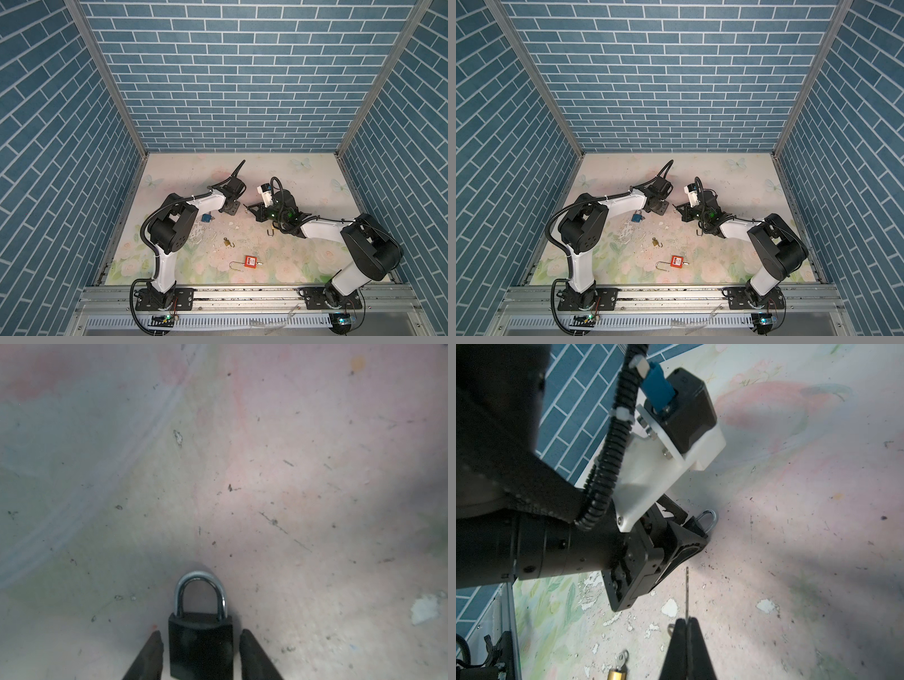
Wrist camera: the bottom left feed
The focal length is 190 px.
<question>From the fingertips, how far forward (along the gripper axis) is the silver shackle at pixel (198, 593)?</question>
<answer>Approximately 15 mm.</answer>
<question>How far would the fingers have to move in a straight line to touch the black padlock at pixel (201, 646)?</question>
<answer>Something like 5 mm.</answer>
